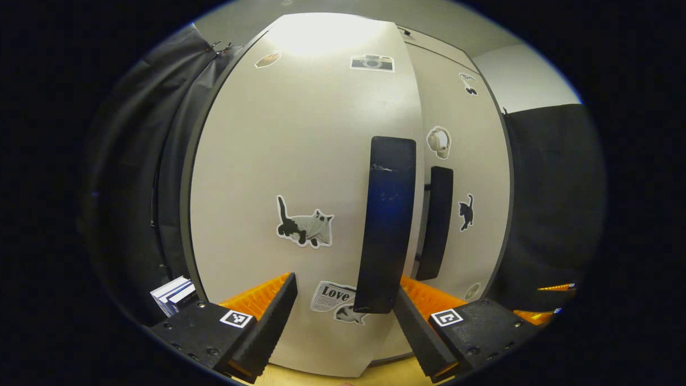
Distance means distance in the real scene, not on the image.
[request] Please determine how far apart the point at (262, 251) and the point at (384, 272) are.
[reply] About 4.2 in
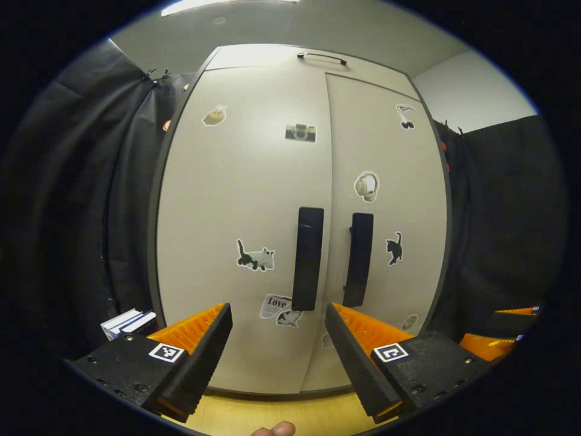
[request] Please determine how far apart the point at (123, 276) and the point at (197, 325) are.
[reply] About 26.4 in
